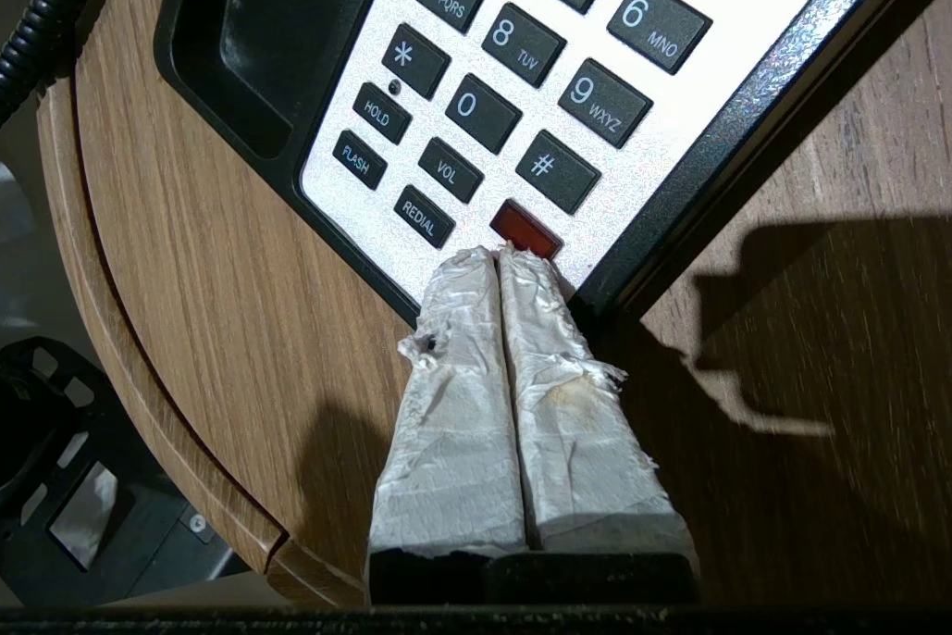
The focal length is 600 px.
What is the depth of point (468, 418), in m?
0.084
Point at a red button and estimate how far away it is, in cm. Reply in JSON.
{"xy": [513, 221], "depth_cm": 12.5}
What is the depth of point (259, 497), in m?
0.220
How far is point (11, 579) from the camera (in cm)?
44.5
